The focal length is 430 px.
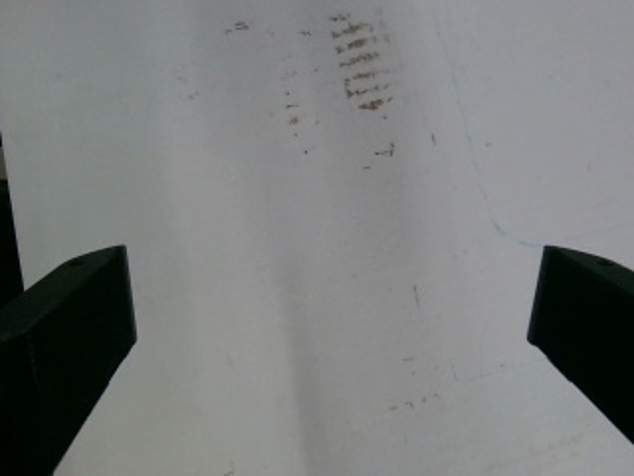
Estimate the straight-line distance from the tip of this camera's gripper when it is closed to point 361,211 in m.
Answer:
0.177

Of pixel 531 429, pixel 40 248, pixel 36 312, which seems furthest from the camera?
pixel 531 429

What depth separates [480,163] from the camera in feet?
0.988

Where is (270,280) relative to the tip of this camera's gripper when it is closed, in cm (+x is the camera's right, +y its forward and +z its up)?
(-3.2, 16.0, -2.1)

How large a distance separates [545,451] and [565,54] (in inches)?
10.79

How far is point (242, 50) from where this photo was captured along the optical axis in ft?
0.942

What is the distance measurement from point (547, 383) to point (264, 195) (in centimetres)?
22.3

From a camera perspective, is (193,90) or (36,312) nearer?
(36,312)

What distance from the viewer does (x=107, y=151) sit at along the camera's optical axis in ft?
0.880

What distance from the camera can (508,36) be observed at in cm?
31.5

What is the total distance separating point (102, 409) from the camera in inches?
9.89

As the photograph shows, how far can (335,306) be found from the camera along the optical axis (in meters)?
0.277

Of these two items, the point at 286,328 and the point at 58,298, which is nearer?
the point at 58,298

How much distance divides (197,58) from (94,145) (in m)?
0.089

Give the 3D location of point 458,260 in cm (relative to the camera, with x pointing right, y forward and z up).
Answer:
(9.3, 29.1, -1.5)

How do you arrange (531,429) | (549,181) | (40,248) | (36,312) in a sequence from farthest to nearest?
1. (549,181)
2. (531,429)
3. (40,248)
4. (36,312)

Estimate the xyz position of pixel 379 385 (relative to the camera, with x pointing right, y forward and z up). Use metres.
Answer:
(0.039, 0.274, -0.093)

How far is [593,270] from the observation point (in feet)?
0.282

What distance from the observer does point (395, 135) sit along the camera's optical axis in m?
0.295

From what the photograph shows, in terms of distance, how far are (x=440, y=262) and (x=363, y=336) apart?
7.1 cm

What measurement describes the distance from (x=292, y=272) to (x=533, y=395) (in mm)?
177

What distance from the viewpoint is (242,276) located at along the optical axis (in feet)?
0.889

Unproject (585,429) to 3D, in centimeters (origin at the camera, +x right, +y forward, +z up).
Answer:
(17.5, 28.9, -12.5)

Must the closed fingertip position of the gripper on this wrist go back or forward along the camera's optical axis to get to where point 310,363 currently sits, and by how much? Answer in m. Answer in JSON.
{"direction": "forward", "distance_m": 0.158}

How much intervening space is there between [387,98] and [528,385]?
0.695ft

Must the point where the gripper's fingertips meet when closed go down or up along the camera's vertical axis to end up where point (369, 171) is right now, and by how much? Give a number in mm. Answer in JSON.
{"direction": "up", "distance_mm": 51}

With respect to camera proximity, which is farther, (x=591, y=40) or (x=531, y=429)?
(x=591, y=40)
